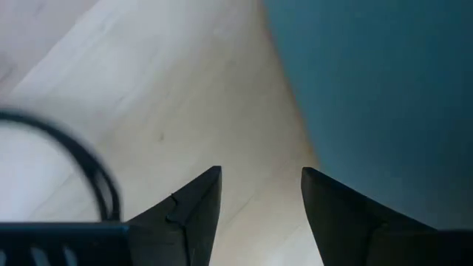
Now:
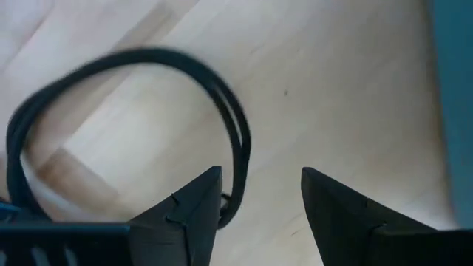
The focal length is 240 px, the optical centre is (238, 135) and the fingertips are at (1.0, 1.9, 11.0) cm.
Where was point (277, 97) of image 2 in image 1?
[153, 142]
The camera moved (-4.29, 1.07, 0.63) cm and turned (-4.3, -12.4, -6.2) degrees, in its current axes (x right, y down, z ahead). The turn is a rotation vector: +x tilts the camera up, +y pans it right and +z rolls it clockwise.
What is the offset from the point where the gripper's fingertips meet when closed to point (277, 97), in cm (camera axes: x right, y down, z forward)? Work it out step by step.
Same point in image 1: (153, 142)
Lens distortion: small
With the camera's turn undone = (153, 142) rotated by (4.3, 12.4, 6.2) degrees = (209, 118)
Parallax in x = 209 - 277 = -68 px
Pixels from centre = 209 - 238 = -29 px
Depth = (focal length * move right - pixels from centre * move ahead) / parallax = (240 * (-4.29) - (-29) * 0.63) / (-68) = (-1029.6 - (-18.27)) / (-68) = -1011.33 / (-68) = 14.9 cm
Right of the camera = (x - centre x) * depth / focal length = (277 - 238) * 14.9 / 240 = 2.4 cm
Down from the camera = (y - centre y) * depth / focal length = (97 - 135) * 14.9 / 240 = -2.4 cm
From the fingertips = (right, down, depth) - fingertips = (2.4, -2.4, 14.9) - (1.0, 1.9, 11.0) = (1.4, -4.3, 3.9) cm
If I closed now, would that point be between the fingertips? no
